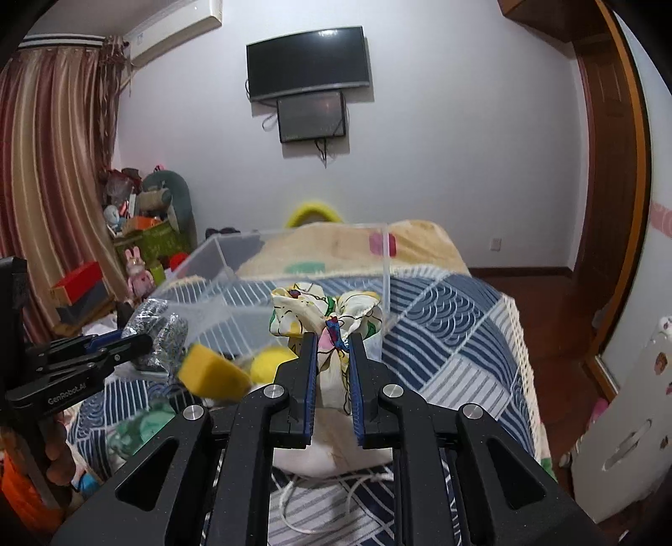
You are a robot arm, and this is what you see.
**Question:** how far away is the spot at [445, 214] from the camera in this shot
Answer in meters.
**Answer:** Depth: 1.527 meters.

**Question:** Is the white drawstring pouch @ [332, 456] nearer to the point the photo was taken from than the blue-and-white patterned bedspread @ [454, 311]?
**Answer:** Yes

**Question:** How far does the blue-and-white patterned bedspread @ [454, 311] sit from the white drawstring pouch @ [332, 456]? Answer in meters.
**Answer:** I'd say 0.188 meters.

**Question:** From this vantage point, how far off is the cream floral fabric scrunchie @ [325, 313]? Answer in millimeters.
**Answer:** That's 130 millimeters.

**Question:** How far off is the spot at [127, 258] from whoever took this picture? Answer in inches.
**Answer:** Close to 36.3 inches.

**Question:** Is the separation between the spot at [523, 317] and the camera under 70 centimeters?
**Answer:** No

